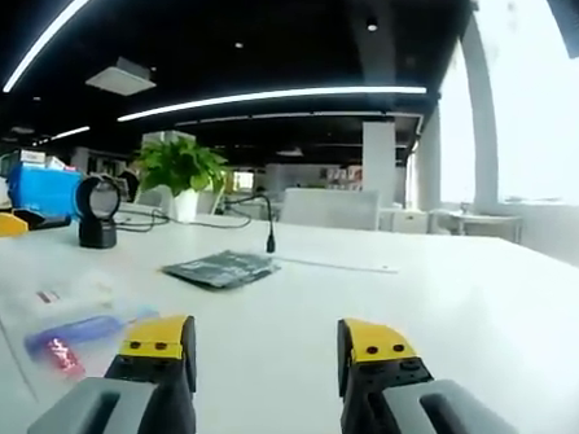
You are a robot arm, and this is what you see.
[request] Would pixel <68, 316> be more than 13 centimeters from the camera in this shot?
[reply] yes
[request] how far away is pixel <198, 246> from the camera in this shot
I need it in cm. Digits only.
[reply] 55.9
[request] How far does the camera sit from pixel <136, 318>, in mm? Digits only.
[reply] 218
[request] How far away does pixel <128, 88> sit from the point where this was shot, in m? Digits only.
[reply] 3.585
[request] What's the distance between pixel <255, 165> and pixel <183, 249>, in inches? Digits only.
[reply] 188.1
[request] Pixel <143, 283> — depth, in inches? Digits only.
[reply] 12.2
